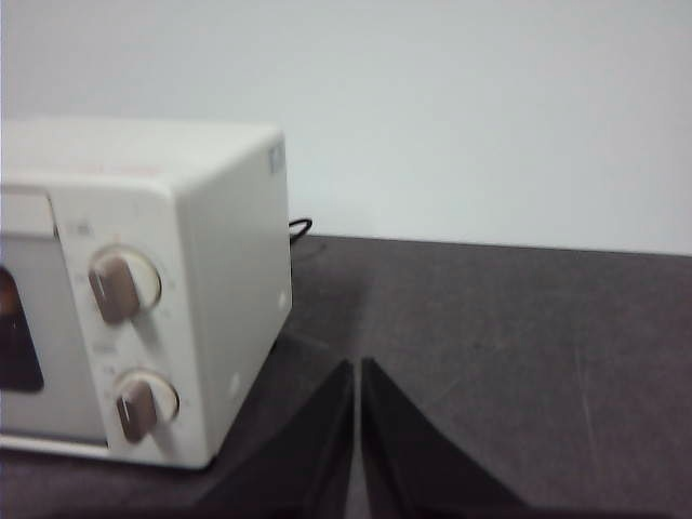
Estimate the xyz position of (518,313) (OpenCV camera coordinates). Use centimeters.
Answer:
(18.3, 6.2, 54.6)

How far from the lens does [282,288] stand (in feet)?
1.424

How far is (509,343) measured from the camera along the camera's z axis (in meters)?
0.488

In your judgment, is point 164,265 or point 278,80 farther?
point 278,80

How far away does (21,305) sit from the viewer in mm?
268

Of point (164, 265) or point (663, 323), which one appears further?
point (663, 323)

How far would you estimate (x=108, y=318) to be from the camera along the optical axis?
0.778ft

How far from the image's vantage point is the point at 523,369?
17.61 inches

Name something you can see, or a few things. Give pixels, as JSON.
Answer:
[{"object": "black cable", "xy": [304, 230]}]

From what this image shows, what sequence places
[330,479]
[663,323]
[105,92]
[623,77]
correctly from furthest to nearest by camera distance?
[105,92]
[623,77]
[663,323]
[330,479]

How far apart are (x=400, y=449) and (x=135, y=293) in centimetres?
20.6

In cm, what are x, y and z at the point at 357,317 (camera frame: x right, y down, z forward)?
(0.3, 6.4, 52.7)

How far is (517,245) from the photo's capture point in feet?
2.428

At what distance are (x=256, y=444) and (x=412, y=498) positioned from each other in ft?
1.030

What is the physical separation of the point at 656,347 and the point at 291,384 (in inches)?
14.27

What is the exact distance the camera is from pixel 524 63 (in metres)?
0.636

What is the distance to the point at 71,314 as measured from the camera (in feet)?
0.867

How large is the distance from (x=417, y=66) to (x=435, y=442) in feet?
2.106
